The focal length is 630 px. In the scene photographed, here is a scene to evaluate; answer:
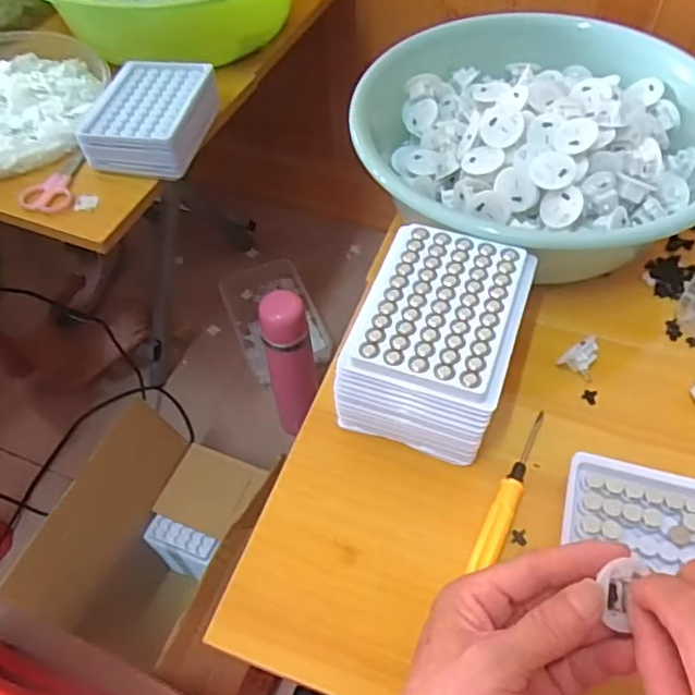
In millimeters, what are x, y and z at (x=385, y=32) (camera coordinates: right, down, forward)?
(51, -427, 850)

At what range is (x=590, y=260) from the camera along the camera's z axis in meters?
0.503

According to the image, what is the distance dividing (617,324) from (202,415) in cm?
69.2

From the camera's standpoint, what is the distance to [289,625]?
36.5cm

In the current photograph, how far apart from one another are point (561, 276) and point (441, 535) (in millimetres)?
236

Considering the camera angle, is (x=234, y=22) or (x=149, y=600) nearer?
(x=234, y=22)

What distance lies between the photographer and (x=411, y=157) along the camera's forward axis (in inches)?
20.50

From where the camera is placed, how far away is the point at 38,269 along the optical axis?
74.9cm

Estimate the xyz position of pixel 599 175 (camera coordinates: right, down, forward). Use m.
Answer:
(0.188, -0.128, 0.467)

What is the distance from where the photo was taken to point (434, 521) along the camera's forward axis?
403mm

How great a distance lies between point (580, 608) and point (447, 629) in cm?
6.2

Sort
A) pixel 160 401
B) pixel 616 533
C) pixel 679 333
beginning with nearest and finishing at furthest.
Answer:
pixel 616 533, pixel 679 333, pixel 160 401

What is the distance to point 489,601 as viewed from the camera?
12.13 inches

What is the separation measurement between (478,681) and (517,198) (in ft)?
1.057

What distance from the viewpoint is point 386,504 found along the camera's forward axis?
41.1 centimetres

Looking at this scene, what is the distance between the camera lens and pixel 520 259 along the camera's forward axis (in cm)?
40.9

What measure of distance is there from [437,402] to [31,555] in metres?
0.502

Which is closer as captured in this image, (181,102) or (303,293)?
(181,102)

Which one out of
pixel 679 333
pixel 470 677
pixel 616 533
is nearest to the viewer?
pixel 470 677

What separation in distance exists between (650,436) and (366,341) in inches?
8.50

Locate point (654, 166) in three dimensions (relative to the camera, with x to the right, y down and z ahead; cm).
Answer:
(22.3, -13.2, 45.6)

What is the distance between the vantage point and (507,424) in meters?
0.438

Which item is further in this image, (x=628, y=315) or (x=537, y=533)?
(x=628, y=315)
